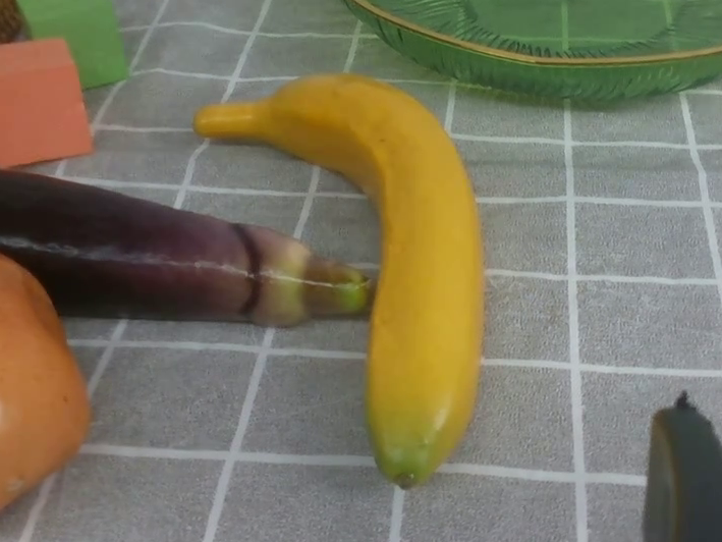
Input: Can you tell how far the banana located at (405, 276) is from the camera? In centimetres, please.
Output: 25.8 cm
Input: From the camera's point of view, is the point at (607, 251) or the point at (294, 523) farther away?
Output: The point at (607, 251)
Input: Where along the depth axis is the point at (663, 531), counting from the camera? In centimetres, please.
Output: 8.8 cm
Input: The point at (492, 394) is how far from the camera? In centimetres, please.
Output: 27.4 cm
Input: Estimate the distance that separates the point at (663, 531) and the banana located at (405, 276). In centimetres, please.
Output: 17.2 cm
